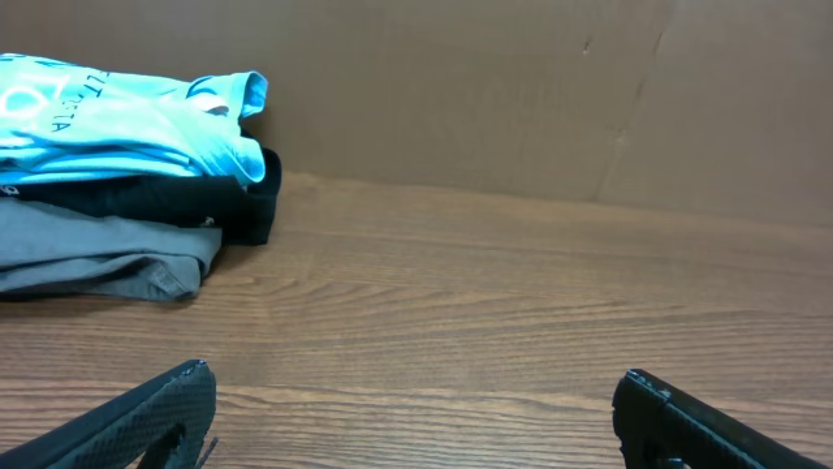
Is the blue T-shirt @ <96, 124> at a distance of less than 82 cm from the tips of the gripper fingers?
yes
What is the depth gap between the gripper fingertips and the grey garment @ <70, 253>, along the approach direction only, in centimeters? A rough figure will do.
about 20 cm
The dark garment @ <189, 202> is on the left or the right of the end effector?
left
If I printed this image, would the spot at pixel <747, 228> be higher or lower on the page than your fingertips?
higher
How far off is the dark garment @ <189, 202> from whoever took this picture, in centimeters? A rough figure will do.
about 35 cm
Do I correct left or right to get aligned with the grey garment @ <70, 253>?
left
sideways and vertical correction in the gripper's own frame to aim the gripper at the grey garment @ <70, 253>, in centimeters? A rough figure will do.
26 cm to the left, 7 cm down
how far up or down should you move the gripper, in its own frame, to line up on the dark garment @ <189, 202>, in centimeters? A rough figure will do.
6 cm down
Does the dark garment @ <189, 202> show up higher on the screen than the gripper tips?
yes
